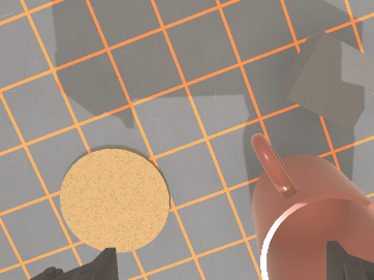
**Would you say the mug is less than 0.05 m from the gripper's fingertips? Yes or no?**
no

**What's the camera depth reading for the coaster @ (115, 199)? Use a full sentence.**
Looking through the camera, the coaster is about 0.263 m away.

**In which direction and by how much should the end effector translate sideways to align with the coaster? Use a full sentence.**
In the left-right direction, the coaster is displaced from the claw by 0.089 m left.

